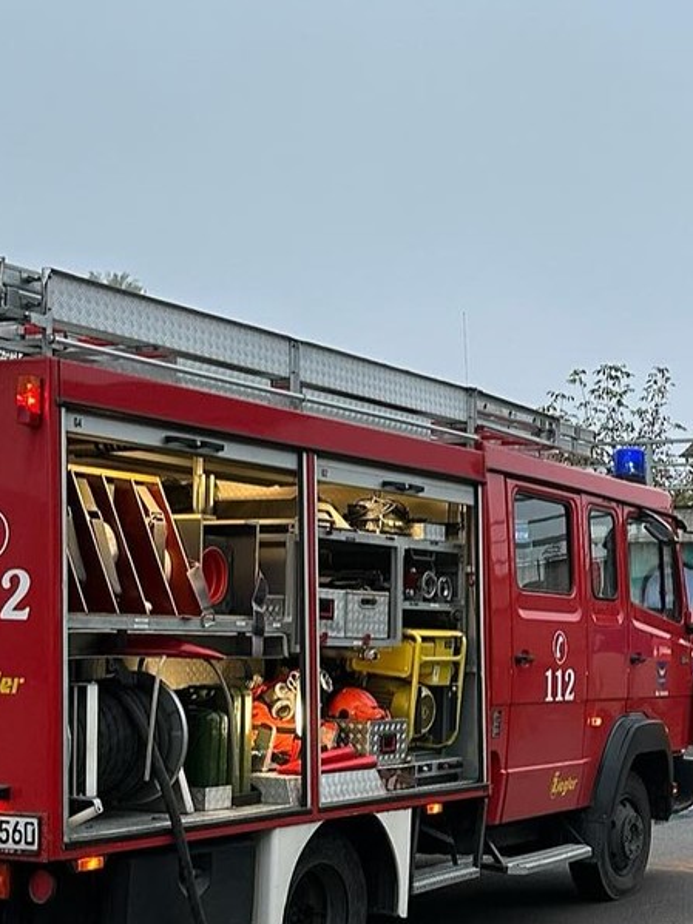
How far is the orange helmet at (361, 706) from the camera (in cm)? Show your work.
Endpoints: (326, 709), (389, 715)
True size ≈ 28.7 cm
Apparent size = √((389 - 326)² + (715 - 709)²) = 63 px
Focal length ≈ 1690 px
Depth = focal length × true size / apparent size = 1690 × 28.7 / 63 = 769.9 cm
